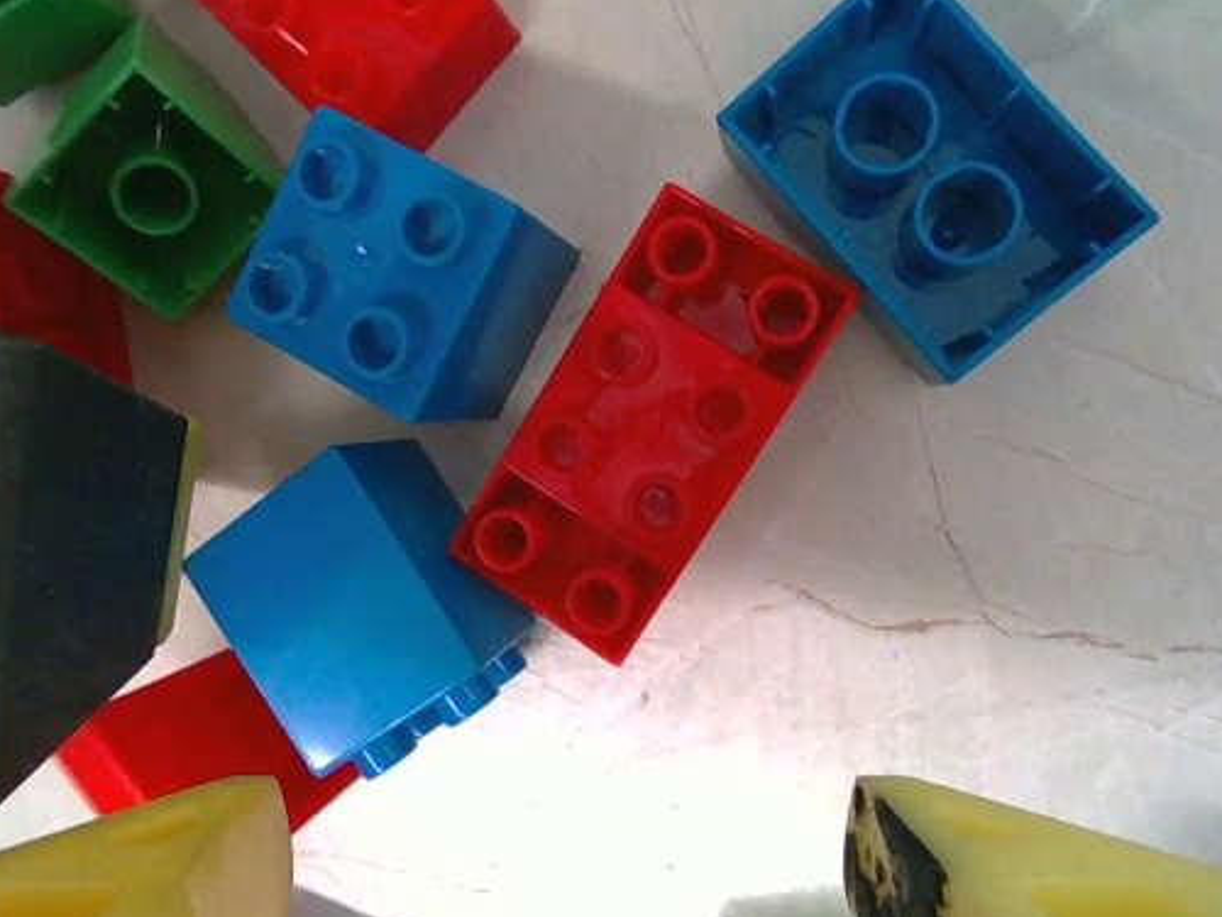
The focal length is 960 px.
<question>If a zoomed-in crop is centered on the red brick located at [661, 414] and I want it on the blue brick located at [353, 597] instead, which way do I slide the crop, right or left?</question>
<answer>left</answer>
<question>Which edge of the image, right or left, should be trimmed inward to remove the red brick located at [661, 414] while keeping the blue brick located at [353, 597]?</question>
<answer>right</answer>
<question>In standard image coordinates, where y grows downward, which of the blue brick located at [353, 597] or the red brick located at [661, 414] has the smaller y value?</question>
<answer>the red brick</answer>
